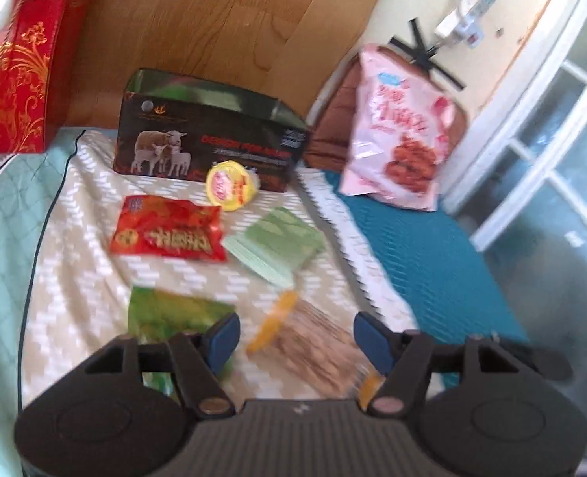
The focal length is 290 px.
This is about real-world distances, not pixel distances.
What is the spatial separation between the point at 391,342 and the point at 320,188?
30.6 centimetres

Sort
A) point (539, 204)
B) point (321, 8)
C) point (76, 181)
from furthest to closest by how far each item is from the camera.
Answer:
point (539, 204)
point (321, 8)
point (76, 181)

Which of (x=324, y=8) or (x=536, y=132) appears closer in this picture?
(x=324, y=8)

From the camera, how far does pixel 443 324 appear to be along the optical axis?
0.937 ft

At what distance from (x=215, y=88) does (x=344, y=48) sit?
0.191 m

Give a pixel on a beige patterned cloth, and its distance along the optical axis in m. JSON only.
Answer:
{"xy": [77, 263], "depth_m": 0.162}

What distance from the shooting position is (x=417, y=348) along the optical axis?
8.0 centimetres

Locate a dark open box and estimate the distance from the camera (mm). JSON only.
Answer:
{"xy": [211, 145], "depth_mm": 272}

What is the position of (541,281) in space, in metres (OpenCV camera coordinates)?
(0.543, 0.090, 0.467)

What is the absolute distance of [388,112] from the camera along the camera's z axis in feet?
1.235

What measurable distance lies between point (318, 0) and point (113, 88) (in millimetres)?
287

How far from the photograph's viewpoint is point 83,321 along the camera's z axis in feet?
0.449

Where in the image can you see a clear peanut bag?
(313, 352)

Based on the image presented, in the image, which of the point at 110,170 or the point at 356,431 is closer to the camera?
the point at 356,431

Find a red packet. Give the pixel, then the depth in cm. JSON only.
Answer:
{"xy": [167, 233], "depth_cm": 21.0}

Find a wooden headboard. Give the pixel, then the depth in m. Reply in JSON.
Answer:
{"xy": [214, 30], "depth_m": 0.291}

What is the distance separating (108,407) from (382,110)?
0.428 metres

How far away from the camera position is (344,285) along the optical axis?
0.266 m

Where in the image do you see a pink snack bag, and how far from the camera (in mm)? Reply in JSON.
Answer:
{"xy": [400, 136], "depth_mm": 386}

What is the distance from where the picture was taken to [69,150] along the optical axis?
235 millimetres

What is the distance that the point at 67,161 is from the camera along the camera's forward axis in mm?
221

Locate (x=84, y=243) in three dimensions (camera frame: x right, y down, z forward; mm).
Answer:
(-152, 2, 174)

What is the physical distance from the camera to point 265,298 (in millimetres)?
217
